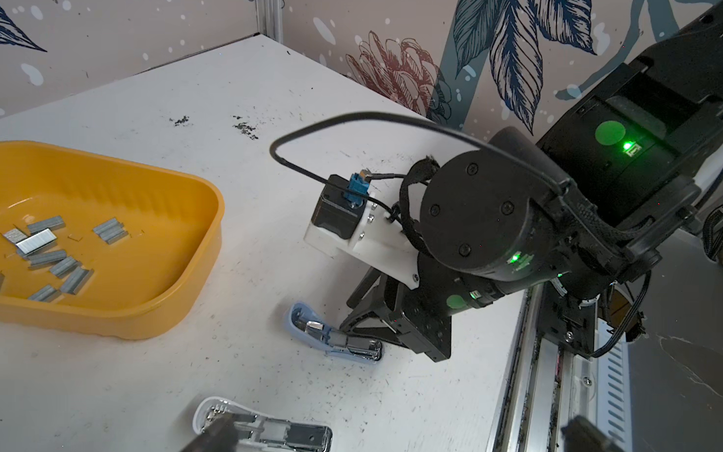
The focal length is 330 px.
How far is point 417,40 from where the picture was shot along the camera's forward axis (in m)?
0.670

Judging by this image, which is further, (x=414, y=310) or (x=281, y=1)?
(x=281, y=1)

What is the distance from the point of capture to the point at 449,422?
12.24 inches

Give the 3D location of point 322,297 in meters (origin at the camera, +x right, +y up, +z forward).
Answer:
(-0.042, -0.078, 0.384)

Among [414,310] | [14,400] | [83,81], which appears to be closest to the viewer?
[414,310]

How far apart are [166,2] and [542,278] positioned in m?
0.748

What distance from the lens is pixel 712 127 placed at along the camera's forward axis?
158 millimetres

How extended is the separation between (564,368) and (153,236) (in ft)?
1.628

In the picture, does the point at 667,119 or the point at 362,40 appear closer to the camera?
the point at 667,119

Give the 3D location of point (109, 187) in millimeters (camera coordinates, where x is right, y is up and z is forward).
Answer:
(-274, 38, 404)

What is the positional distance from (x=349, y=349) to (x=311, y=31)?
2.326ft

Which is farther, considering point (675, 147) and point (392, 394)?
point (392, 394)

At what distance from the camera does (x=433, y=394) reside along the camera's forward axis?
327 millimetres

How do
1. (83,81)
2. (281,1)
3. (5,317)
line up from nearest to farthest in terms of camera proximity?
(5,317) < (83,81) < (281,1)

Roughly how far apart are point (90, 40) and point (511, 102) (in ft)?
2.344

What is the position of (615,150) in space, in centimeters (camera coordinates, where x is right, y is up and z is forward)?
(15.0, 4.1, 18.1)

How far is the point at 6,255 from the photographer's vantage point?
366 millimetres

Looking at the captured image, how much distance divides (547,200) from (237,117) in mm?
548

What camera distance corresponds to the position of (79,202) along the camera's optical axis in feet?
1.368

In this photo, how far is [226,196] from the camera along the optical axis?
0.465m

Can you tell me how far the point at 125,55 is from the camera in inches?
24.57

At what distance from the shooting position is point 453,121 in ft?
2.388

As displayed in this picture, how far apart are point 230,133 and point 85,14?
26.0cm
